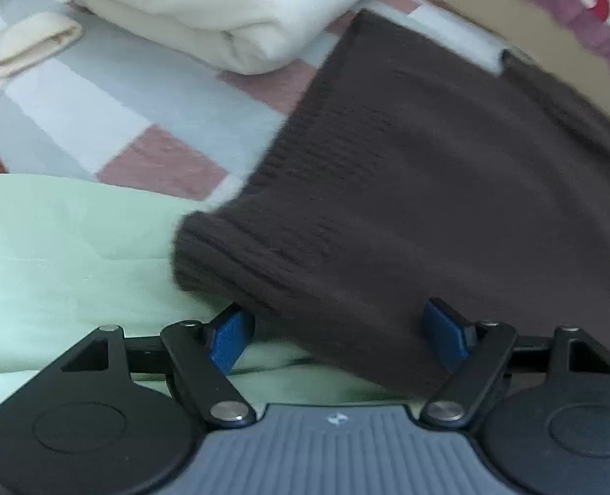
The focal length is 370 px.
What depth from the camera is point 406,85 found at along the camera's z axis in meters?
0.281

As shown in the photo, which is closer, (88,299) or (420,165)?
(88,299)

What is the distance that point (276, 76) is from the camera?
0.274 meters

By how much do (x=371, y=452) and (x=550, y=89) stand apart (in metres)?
0.454

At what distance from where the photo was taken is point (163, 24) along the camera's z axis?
23.8 cm

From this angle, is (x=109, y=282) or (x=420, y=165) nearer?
(x=109, y=282)

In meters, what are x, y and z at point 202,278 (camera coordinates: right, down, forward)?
(-0.039, 0.012, 0.137)

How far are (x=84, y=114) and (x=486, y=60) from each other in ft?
1.448

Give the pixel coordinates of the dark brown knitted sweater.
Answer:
(455, 191)

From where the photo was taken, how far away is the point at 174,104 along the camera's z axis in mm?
239

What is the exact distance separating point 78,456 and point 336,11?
340mm

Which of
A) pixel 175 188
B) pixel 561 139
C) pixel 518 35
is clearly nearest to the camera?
pixel 175 188

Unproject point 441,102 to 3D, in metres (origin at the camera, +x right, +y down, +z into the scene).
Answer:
(0.115, -0.123, 0.279)

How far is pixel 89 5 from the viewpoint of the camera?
24.4 centimetres

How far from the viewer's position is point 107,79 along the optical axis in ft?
0.781

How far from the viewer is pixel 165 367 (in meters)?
0.095

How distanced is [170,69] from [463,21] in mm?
415

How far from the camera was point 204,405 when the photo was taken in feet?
0.221
